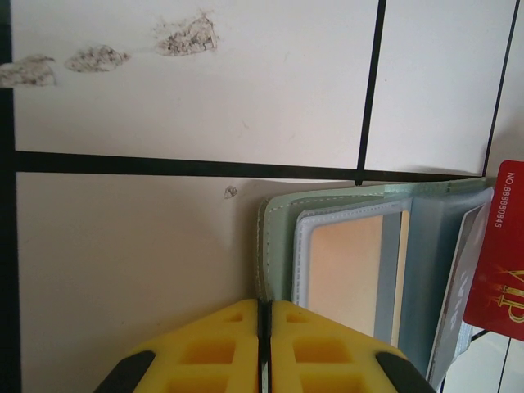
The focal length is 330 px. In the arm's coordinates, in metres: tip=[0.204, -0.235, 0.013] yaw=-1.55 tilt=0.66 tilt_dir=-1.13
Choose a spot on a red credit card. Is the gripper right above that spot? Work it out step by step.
Red credit card: at (495, 300)
Spot straight below the gripper: (254, 307)
Gap right in the image ≈ 0.127 m
Gap up in the image ≈ -0.030 m (as if seen from straight overhead; perspective puts the point's pixel above the landing spot)
Image right, in the arm's axes = (cos(yaw), sin(yaw)) = (cos(-1.55), sin(-1.55)) = (0.021, -1.000)
Image up, in the arm's axes = (-sin(yaw), cos(yaw)) = (1.000, 0.021)
Move = gap right * image right + gap up * image up = 0.127 * (0.021, -1.000) + (-0.030) * (1.000, 0.021) = (-0.027, -0.128) m
Goal = tip + move = (0.204, -0.235) + (-0.027, -0.128) = (0.177, -0.363) m
Length of the move = sqrt((-0.027)^2 + (-0.128)^2) = 0.131 m
Lined up (within 0.02 m)? 0.131 >= 0.02, so no
